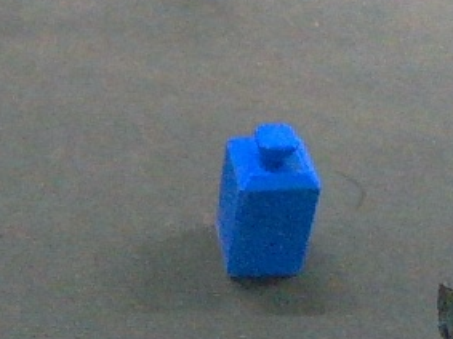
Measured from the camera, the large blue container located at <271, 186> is 34.7 centimeters away.
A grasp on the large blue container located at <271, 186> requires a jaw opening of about 5.8 centimeters.
